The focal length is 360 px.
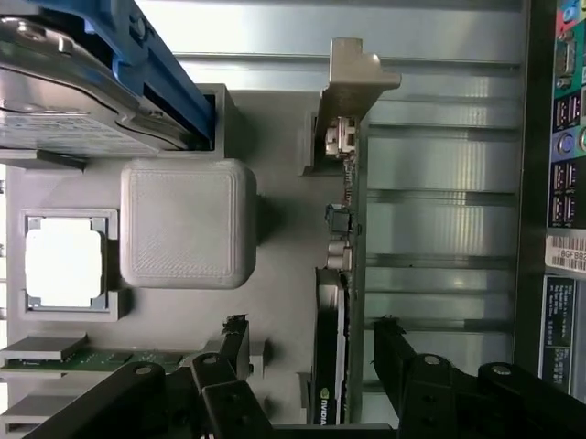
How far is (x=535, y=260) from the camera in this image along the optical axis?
205mm

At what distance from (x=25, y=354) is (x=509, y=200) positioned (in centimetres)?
29.2

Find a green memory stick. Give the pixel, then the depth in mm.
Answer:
[92,361], 200 mm

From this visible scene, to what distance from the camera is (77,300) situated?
7.98 inches

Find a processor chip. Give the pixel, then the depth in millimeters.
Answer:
[63,265], 202 millimeters

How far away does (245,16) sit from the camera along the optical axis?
0.718 ft

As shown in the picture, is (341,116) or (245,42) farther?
(245,42)

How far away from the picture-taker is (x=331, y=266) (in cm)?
14.9

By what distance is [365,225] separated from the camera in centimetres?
21.7

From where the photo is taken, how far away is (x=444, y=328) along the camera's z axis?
0.730ft

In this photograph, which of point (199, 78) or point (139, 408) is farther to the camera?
point (199, 78)

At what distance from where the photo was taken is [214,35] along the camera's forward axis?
22.0 centimetres

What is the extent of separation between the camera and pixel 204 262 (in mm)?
76

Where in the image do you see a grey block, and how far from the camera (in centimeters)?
(188, 224), 7.6 centimeters

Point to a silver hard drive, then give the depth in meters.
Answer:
[74,101], 0.103 meters

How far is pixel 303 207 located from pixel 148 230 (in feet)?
0.48

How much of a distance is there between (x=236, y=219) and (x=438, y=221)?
6.93 inches

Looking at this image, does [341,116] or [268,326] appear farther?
[268,326]

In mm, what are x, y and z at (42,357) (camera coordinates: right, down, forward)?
(-136, 73, 194)

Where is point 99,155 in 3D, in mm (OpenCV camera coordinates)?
(-108, -39, 200)
